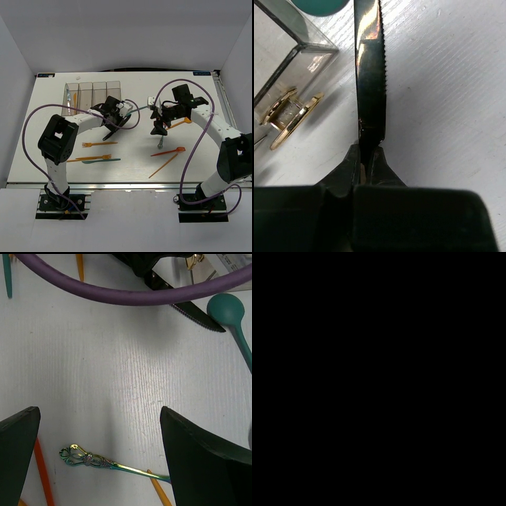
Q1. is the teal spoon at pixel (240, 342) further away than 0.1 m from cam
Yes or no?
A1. yes

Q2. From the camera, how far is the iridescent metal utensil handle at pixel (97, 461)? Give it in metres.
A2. 0.274

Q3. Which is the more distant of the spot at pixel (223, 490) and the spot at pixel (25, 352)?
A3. spot at pixel (25, 352)

